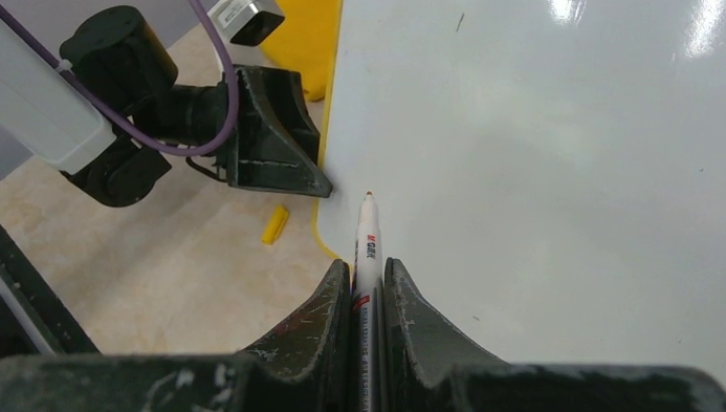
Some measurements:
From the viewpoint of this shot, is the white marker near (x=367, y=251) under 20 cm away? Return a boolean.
true
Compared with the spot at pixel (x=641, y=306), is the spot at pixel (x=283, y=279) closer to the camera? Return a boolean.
false
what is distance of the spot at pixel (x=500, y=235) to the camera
Around 30.7 cm.
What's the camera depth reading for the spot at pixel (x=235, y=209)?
It's roughly 50.1 cm from the lens.
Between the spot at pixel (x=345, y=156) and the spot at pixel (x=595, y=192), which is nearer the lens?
Going with the spot at pixel (x=595, y=192).
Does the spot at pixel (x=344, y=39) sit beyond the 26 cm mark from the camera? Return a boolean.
true
